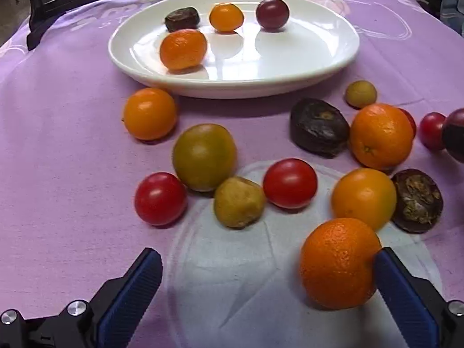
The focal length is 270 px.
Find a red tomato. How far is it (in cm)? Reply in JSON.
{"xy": [289, 180], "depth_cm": 14.7}
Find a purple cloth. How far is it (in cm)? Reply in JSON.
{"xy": [31, 172], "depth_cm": 15.8}
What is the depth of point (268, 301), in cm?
12.9
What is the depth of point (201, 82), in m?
0.17
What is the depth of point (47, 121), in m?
0.19
